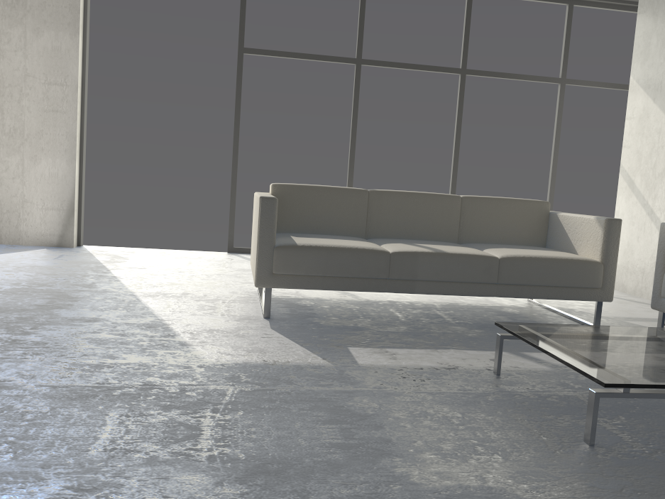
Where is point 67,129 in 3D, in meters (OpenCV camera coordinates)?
(-2.14, -0.97, 5.03)

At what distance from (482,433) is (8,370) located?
4.95 ft

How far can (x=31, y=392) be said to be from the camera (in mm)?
1869

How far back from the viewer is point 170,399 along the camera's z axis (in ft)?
6.22

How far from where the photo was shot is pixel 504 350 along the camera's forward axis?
2.77 metres

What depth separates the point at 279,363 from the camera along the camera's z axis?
2.33m

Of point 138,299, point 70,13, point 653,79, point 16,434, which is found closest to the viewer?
point 16,434

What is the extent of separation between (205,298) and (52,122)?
2549 millimetres

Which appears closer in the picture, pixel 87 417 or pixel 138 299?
pixel 87 417

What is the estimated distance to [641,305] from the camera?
4.23 metres

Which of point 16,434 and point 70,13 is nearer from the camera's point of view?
point 16,434

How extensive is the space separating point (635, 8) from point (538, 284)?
394 cm

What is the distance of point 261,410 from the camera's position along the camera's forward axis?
1.86 meters

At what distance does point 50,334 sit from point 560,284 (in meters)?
2.43

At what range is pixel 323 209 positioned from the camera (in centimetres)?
363

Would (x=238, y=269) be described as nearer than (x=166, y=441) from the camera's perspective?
No

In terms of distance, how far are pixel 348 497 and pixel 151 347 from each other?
1293 mm

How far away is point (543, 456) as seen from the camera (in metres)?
1.67

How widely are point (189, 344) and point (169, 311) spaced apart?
0.62 metres

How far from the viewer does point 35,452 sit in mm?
1485

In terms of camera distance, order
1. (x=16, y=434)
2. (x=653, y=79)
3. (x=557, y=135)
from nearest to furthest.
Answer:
(x=16, y=434) → (x=653, y=79) → (x=557, y=135)

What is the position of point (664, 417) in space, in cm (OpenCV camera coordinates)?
(107, 54, 205)

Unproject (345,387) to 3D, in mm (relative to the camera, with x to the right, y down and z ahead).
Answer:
(45, 464, 2115)
